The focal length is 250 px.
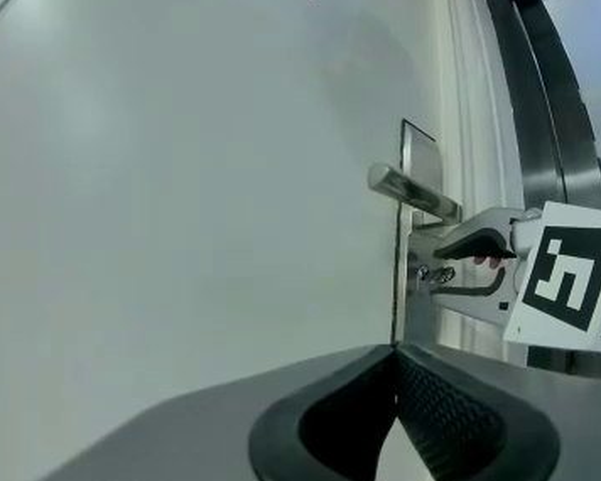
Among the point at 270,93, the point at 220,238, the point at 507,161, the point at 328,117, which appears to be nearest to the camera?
the point at 220,238

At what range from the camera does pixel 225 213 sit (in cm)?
18.9

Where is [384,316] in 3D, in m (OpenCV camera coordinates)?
(0.081, 0.079, 0.246)

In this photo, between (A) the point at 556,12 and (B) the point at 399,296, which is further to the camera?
(A) the point at 556,12

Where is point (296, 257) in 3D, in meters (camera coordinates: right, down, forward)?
(-0.004, 0.014, 0.212)

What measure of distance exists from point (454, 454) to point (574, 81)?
2.945 ft

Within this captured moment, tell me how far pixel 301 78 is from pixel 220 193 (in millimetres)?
134

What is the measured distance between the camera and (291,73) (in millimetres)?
218

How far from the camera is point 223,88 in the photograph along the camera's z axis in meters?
0.190

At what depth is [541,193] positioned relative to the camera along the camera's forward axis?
15.60 inches

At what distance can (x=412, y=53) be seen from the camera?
30.6 centimetres

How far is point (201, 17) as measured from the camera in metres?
0.180

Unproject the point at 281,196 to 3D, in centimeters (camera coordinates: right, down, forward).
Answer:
(-1.6, -3.5, 20.9)

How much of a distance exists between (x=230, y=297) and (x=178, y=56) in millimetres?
183

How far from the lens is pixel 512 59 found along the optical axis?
0.459 meters

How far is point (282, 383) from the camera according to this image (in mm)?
80

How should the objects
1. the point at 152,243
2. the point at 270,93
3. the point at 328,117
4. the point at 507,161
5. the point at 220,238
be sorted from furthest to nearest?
the point at 507,161 > the point at 328,117 > the point at 270,93 > the point at 220,238 > the point at 152,243

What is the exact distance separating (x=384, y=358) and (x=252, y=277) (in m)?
0.124

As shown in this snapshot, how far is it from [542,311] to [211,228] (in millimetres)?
211

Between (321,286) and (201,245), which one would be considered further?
(321,286)

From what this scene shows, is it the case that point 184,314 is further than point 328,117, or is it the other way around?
point 328,117

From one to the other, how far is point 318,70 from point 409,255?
219 mm

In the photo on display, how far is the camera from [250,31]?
200 mm
